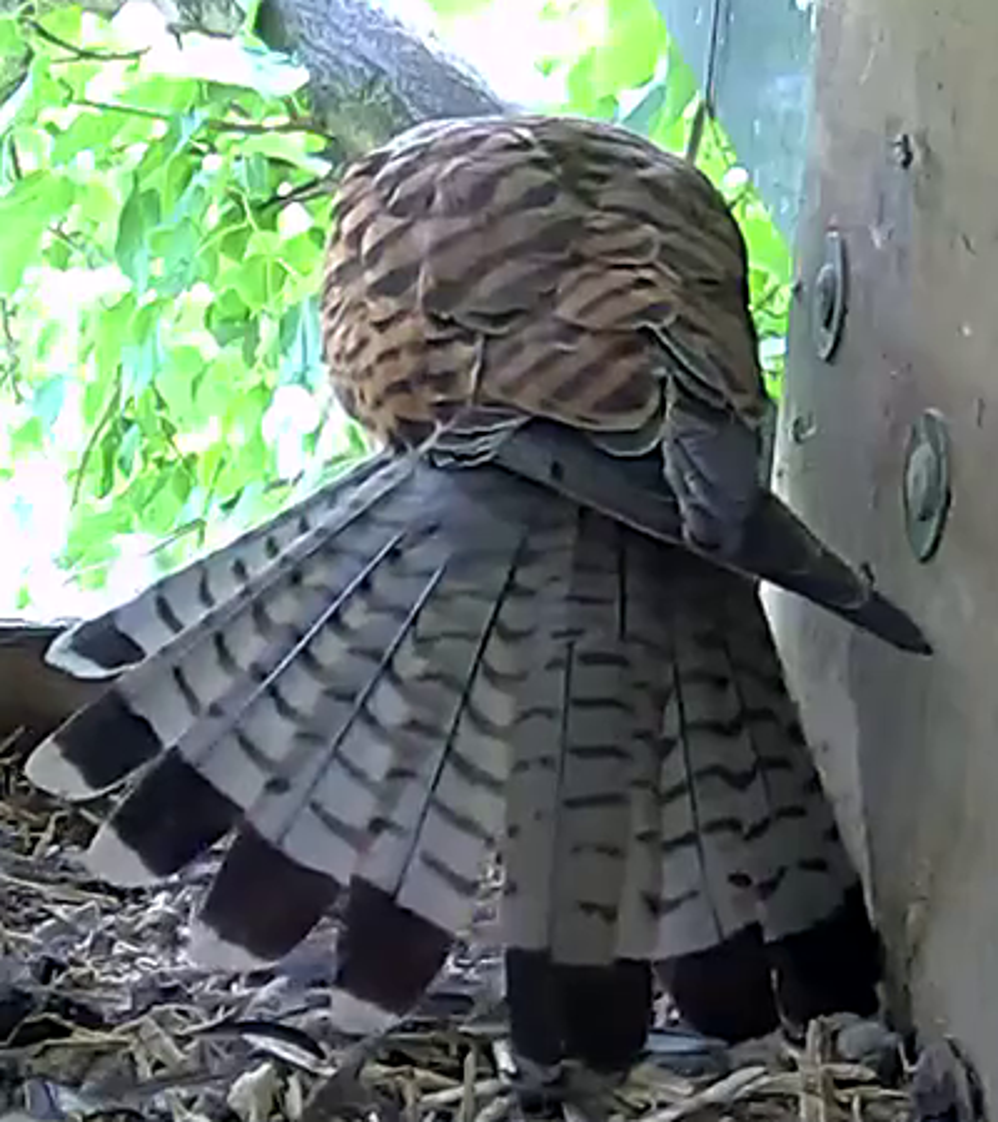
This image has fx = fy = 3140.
How long is the metal bolt head located at x=926, y=484 at its longest point?
A. 0.075 m B. 0.035 m
Answer: B
Guess how far the metal bolt head located at x=926, y=484 is from the lens.
A. 3.148 m B. 0.734 m C. 6.517 m D. 1.520 m
Answer: B
